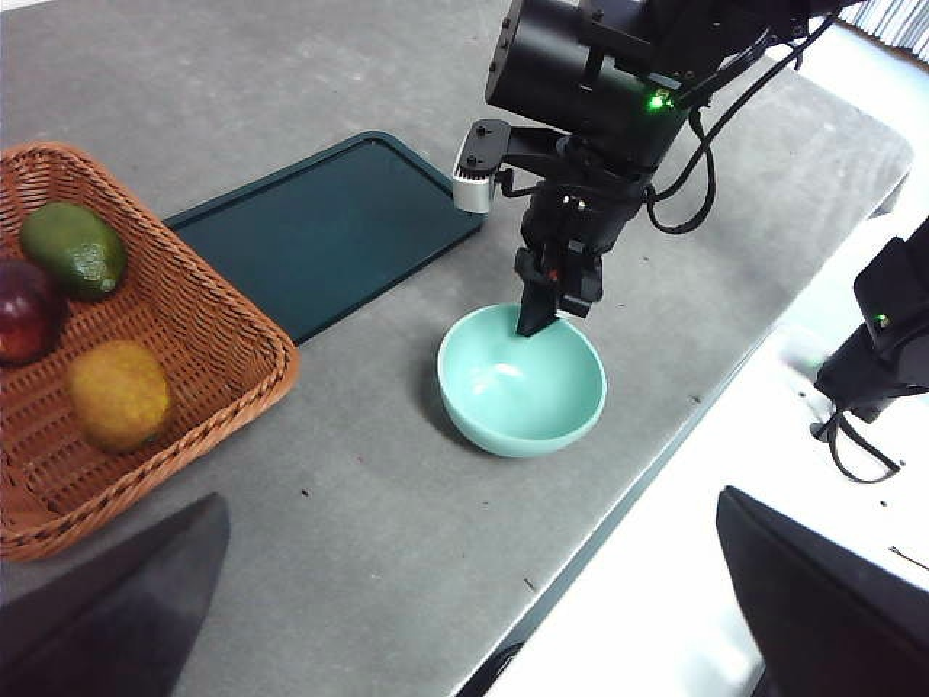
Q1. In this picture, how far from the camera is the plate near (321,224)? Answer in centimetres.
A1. Around 58.6 cm.

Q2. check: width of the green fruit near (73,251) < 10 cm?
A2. Yes.

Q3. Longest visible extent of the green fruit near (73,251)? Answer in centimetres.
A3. Around 7.3 cm.

